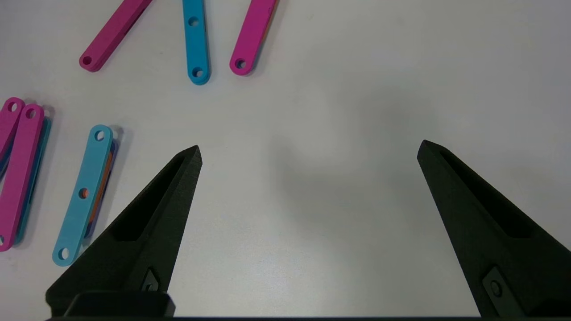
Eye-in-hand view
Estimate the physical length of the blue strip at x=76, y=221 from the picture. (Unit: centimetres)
About 12cm, I think.

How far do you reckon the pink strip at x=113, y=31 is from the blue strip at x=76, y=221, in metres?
Estimated: 0.17m.

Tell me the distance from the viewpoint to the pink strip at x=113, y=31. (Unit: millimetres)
I'd say 265mm.

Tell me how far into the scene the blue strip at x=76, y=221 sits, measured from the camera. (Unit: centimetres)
Estimated at 24cm.

